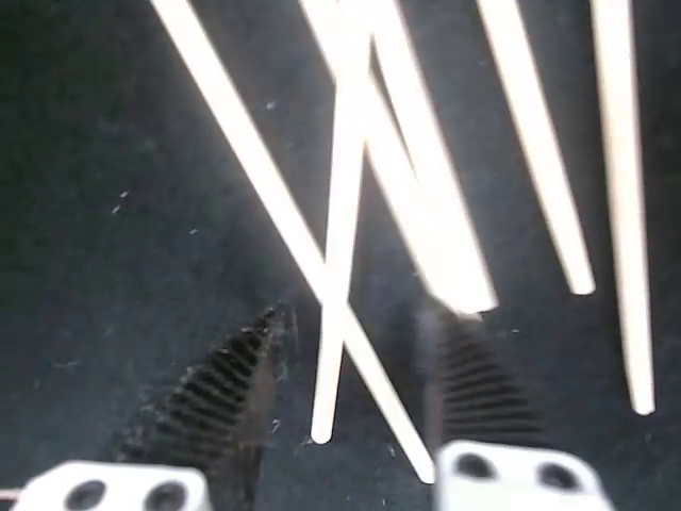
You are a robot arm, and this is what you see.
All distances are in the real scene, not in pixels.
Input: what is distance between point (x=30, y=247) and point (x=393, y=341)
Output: 3.7 inches
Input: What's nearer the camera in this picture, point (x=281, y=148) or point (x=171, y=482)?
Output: Point (x=171, y=482)
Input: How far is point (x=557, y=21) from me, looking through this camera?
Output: 3.8 inches
